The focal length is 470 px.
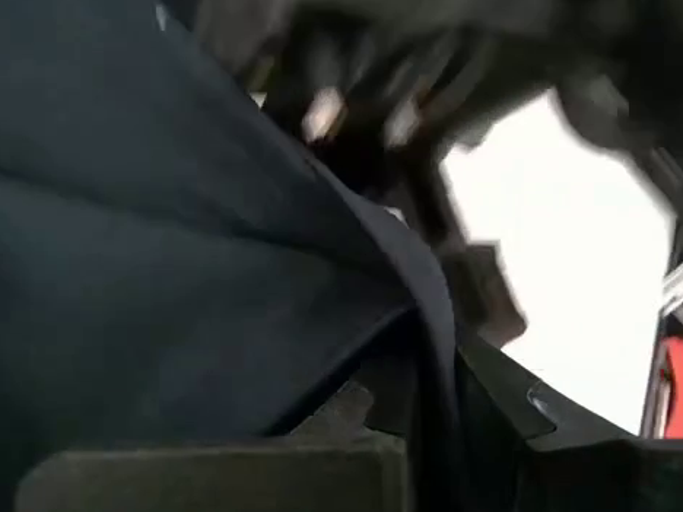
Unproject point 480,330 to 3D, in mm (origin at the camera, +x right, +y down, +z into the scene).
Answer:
(40, 21, 131)

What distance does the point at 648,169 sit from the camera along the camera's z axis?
44.4 cm

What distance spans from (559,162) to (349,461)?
39.4 cm

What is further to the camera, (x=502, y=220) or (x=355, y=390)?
(x=502, y=220)

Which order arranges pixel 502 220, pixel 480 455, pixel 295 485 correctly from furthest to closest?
pixel 502 220 > pixel 480 455 > pixel 295 485

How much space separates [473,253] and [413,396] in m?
0.080

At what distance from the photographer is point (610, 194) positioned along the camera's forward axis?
1.325ft

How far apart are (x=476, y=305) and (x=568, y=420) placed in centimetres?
7.5

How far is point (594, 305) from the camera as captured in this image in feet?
1.196

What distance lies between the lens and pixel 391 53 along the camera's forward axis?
111 mm

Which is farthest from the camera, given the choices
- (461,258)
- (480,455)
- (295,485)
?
(461,258)

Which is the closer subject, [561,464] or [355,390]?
[561,464]

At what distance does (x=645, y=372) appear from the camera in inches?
15.09

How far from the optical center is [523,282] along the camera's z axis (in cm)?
32.6

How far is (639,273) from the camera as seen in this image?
0.408 meters

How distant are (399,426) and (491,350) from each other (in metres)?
0.032

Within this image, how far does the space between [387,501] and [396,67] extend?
10.3cm

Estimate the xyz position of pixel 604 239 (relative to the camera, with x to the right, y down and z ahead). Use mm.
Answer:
(228, -14, 388)

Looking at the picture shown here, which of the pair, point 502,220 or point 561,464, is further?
point 502,220

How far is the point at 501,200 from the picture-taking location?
331mm

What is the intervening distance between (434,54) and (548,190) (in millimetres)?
288

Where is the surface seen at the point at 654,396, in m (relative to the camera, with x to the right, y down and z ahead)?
(0.275, 0.123, 0.386)

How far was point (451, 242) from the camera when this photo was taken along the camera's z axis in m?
0.142
